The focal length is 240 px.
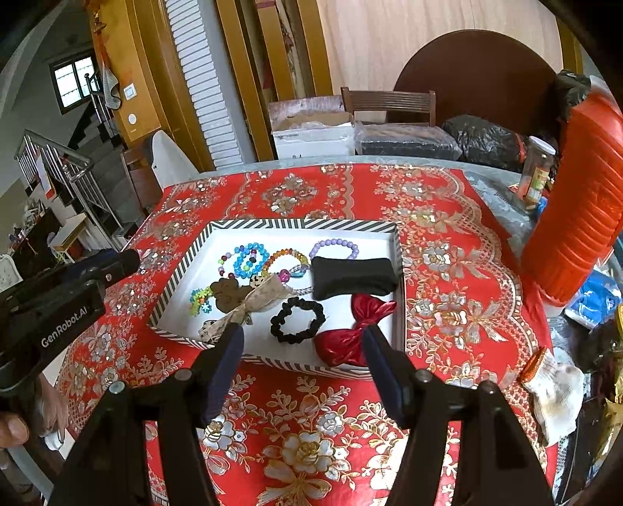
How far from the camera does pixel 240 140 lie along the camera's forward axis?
1111mm

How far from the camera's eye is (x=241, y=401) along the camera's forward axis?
0.23 meters

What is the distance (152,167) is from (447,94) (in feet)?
4.98

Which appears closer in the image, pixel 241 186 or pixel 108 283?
pixel 108 283

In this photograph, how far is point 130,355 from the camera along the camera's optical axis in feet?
0.93

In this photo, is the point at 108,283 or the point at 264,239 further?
the point at 264,239

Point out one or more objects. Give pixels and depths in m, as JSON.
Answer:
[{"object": "tray", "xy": [395, 250], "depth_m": 0.323}]

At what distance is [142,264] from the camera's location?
0.43 meters

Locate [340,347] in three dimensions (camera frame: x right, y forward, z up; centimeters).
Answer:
(4.1, 23.9, -8.6)

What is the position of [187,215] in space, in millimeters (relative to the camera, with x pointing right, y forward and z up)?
(-281, 533, 127)

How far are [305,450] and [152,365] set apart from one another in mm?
236

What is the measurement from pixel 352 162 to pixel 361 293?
1.424ft

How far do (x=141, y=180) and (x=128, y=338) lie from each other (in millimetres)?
1180

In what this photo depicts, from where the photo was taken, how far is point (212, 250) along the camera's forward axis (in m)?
0.41

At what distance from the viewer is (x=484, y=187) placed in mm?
439

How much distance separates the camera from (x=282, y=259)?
0.36 meters

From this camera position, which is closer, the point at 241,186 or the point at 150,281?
the point at 150,281

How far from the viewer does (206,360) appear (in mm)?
86
